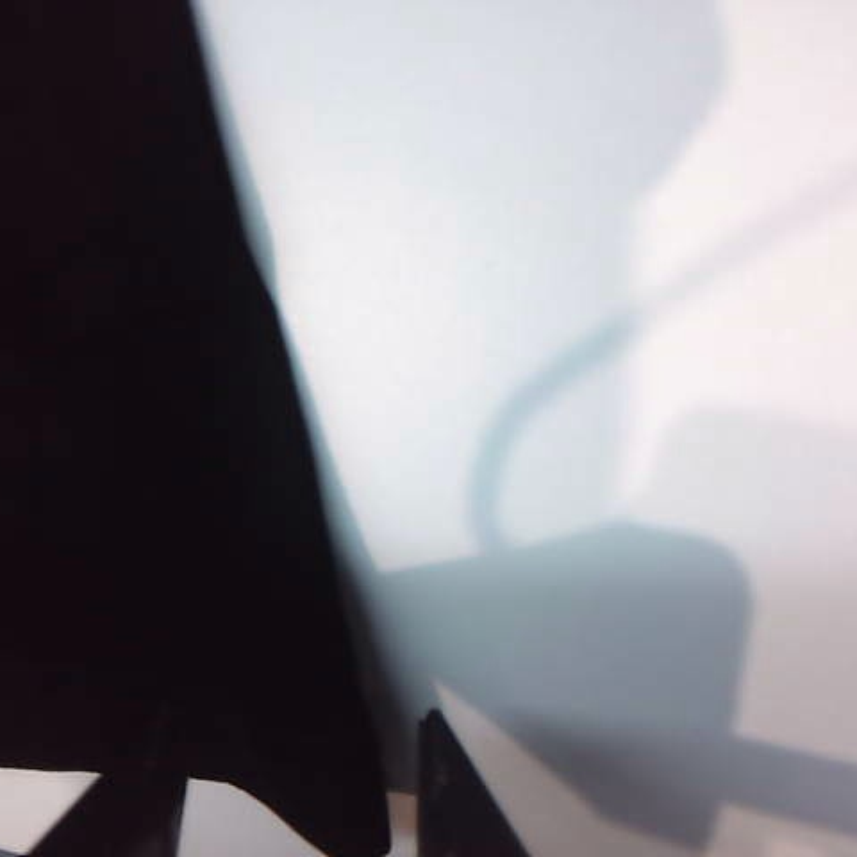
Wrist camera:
Q1. Forward distance along the gripper's pointing direction, fingertips to the black cloth at (x=68, y=561)?
A1. around 5.0 cm

Q2. Is the black cloth at (x=68, y=561) further left than the gripper is? Write 1 for yes and 0 for no.
A2. 1

